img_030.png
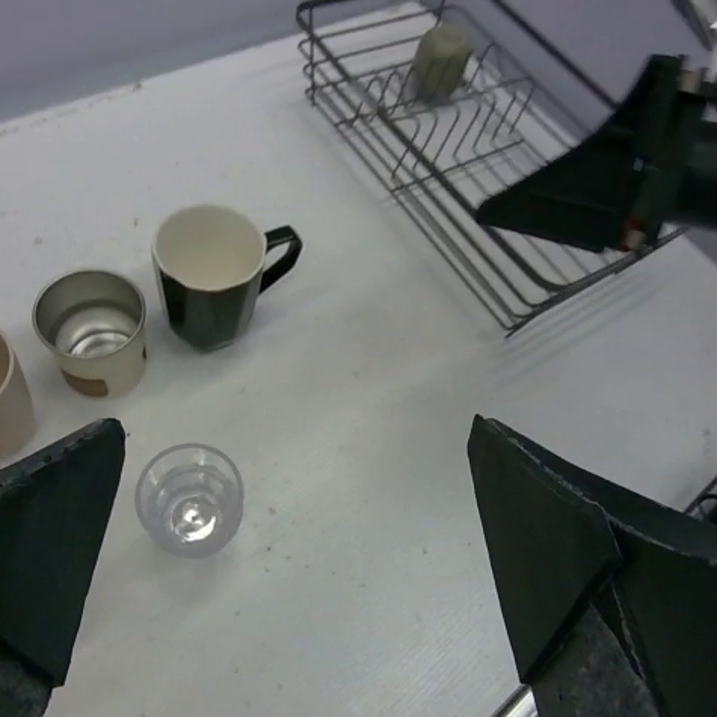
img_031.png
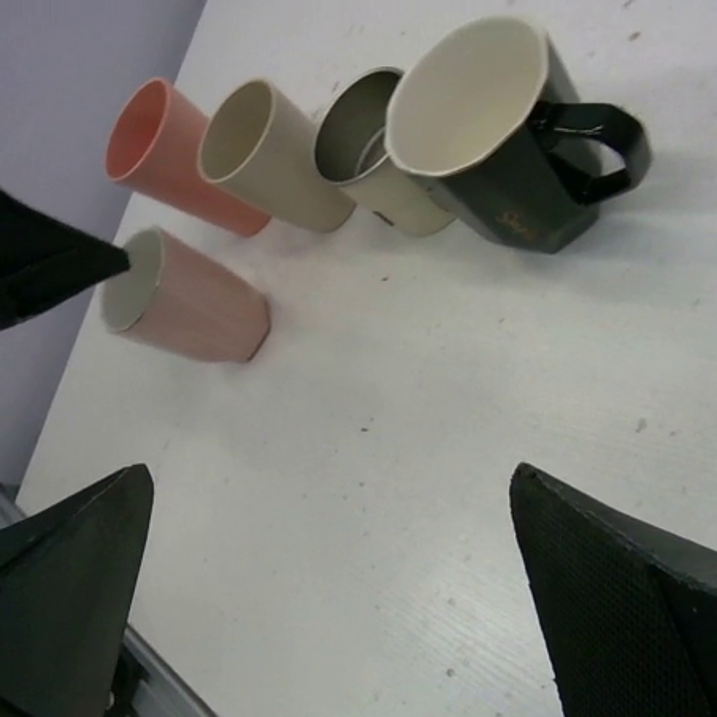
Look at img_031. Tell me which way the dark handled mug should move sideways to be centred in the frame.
left
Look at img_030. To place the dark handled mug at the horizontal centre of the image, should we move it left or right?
right
